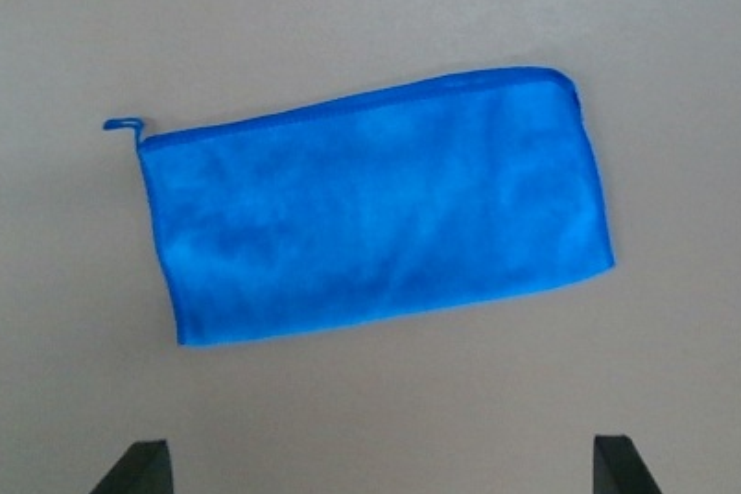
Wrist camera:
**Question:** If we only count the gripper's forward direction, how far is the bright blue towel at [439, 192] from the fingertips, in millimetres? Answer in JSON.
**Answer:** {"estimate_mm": 312}

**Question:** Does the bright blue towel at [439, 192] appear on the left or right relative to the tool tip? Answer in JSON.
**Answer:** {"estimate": "right"}

